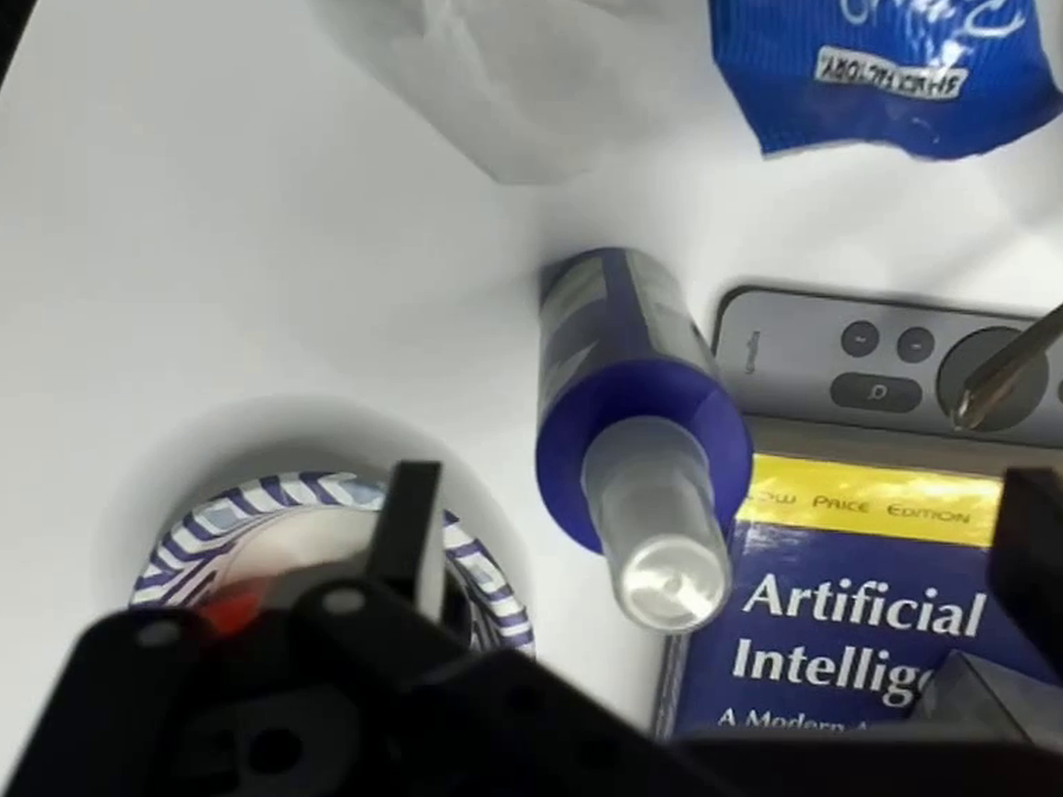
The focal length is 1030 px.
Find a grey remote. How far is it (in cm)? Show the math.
Pixel: (853, 362)
Opposite edges: (906, 430), (920, 306)
Span in the image = sqrt((920 - 906)^2 + (430 - 306)^2) = 125 px
Real span: about 4.5 cm
Depth = focal length * real span / span in the image = 1030 * 4.5 / 125 = 37.1 cm
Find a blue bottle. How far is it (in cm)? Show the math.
Pixel: (641, 421)
Opposite edges: (538, 437), (751, 443)
Span in the image = sqrt((751 - 538)^2 + (443 - 437)^2) = 213 px
Real span: about 4.8 cm
Depth = focal length * real span / span in the image = 1030 * 4.8 / 213 = 23.2 cm
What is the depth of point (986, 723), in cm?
32.9
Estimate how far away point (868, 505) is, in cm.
34.0
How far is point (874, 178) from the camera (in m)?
0.348
